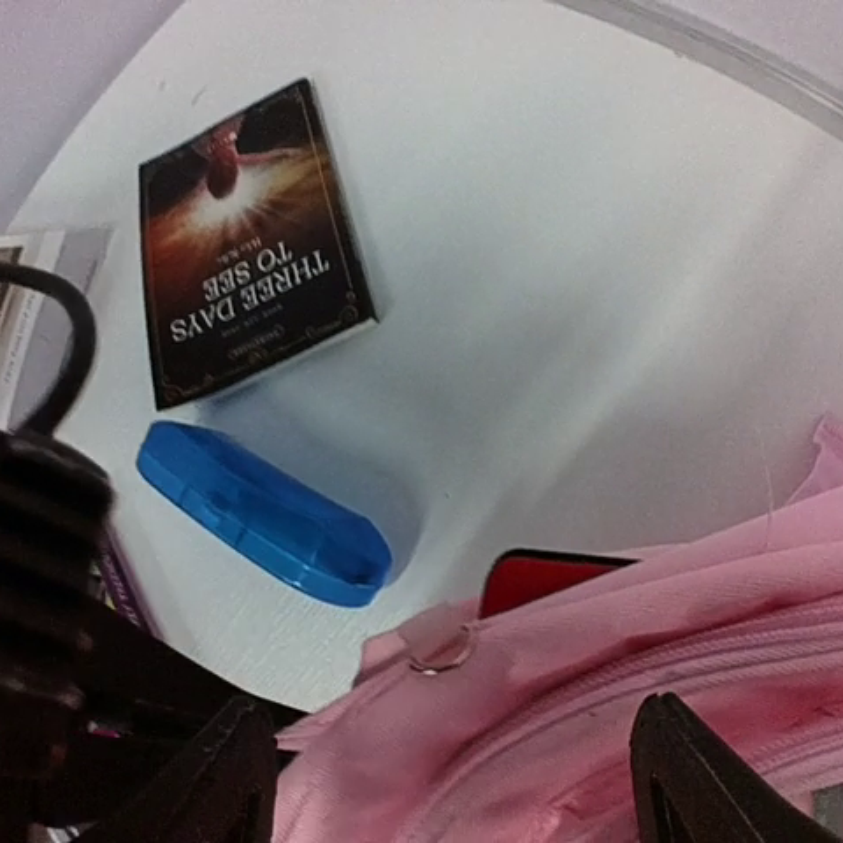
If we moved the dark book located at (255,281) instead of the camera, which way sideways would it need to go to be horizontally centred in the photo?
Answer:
Right.
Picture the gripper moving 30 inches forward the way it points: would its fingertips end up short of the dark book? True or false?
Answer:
False.
